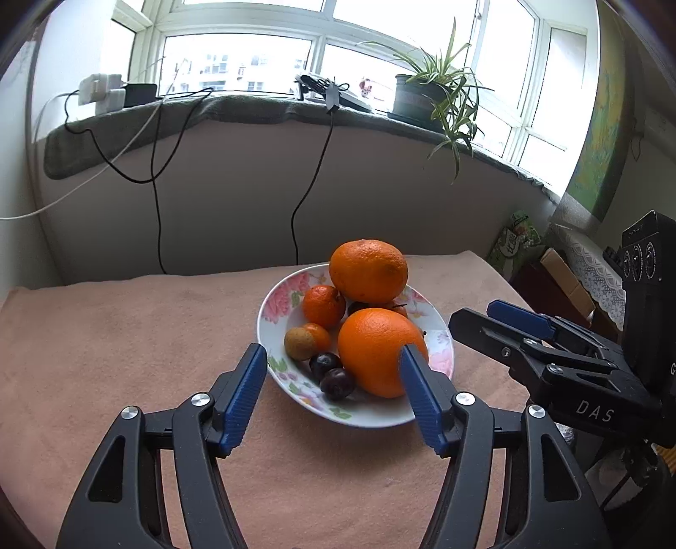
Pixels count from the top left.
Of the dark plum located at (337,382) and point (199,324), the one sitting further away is point (199,324).
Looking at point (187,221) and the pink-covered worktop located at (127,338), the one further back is point (187,221).
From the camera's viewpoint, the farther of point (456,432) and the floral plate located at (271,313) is the floral plate located at (271,313).
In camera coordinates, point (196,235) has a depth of 377 millimeters.
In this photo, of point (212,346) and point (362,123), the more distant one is point (362,123).
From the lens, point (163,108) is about 243 millimeters away.
